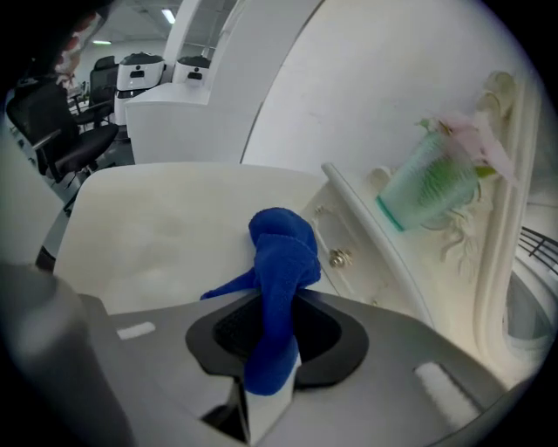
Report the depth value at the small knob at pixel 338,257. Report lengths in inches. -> 5.2 inches
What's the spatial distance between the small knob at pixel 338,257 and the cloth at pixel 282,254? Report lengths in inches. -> 2.7 inches
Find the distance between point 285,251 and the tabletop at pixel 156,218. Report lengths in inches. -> 5.3 inches
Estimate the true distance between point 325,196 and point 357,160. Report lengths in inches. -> 7.4 inches
